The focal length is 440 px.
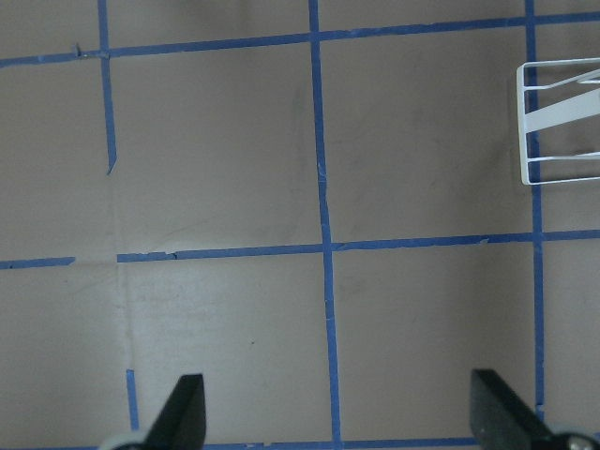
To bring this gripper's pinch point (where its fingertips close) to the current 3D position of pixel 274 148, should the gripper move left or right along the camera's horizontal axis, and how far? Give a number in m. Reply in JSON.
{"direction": "left", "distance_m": 0.043}

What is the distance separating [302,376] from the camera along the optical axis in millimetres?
517

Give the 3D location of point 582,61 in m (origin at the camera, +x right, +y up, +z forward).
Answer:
(0.303, 0.177, 0.468)

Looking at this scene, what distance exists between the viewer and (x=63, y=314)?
52.6 cm

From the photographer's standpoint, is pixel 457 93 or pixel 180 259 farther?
pixel 180 259

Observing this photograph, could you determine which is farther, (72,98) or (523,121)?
(72,98)

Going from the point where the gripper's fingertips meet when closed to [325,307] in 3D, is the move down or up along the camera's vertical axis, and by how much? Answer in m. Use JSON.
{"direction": "down", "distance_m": 0.038}

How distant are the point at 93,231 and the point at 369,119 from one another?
34.8cm

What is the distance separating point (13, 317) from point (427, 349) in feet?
1.636

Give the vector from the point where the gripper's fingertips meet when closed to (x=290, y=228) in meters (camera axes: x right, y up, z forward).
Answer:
(-0.025, 0.054, 0.344)

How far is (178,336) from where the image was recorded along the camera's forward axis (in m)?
0.521

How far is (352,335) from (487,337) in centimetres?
15.6

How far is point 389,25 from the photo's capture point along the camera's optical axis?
48.0 cm

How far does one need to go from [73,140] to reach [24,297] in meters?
0.201

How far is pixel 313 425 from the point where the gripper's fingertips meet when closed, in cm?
40.4

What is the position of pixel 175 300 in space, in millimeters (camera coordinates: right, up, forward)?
(-150, -89, 518)

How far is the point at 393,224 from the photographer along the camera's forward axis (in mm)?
497

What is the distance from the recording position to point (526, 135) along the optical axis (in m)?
0.479

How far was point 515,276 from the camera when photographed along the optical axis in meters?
0.495

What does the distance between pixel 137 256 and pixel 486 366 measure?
427 millimetres

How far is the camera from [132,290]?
0.519m

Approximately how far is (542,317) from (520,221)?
113 mm

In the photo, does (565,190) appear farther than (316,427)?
No

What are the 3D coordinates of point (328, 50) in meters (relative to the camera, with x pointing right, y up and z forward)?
(0.030, 0.195, 0.486)

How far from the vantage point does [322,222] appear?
19.73 inches
